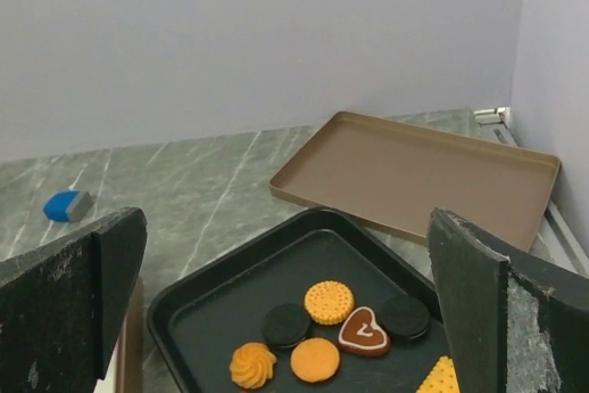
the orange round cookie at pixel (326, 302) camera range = 48cm
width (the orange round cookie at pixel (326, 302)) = 5cm
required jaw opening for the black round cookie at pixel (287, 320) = 4cm
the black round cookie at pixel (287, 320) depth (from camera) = 47cm
